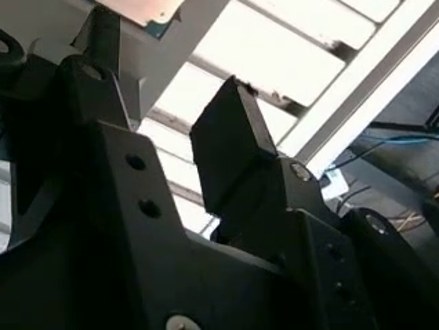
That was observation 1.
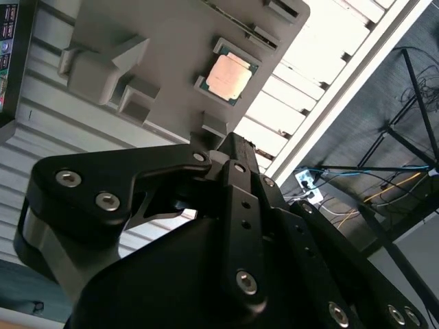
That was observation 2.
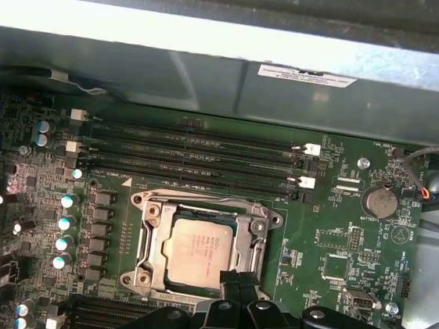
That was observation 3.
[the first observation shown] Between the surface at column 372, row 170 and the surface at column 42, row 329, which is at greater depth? The surface at column 372, row 170
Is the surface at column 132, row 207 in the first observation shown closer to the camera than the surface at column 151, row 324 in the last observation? Yes
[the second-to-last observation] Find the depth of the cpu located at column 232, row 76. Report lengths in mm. Roughly 310 mm
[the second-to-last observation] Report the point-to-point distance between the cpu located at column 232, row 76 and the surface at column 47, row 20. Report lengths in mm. Roughly 213 mm
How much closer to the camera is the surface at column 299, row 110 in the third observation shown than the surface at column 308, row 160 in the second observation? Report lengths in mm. 1196 mm
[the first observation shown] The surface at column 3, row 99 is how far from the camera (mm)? Roughly 102 mm
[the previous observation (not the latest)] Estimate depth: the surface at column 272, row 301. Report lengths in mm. Roughly 69 mm
